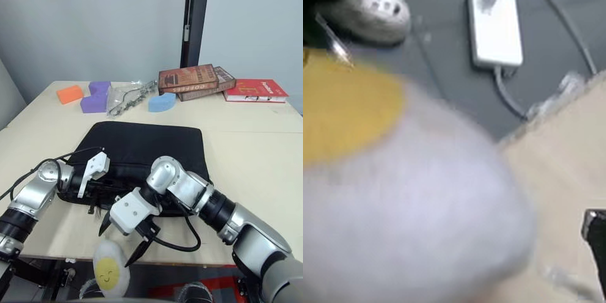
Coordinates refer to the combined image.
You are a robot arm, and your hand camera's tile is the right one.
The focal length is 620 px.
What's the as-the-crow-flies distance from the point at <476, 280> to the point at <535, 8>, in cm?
Just about 119.2 centimeters.
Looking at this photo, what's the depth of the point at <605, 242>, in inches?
The camera is 4.2 inches from the point at <605, 242>.
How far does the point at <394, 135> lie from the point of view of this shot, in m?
That's 0.120 meters.
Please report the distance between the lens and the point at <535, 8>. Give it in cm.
126.3 centimeters or so.
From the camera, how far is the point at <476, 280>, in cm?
11.9 centimeters from the camera.
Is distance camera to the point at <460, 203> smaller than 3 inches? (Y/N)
N
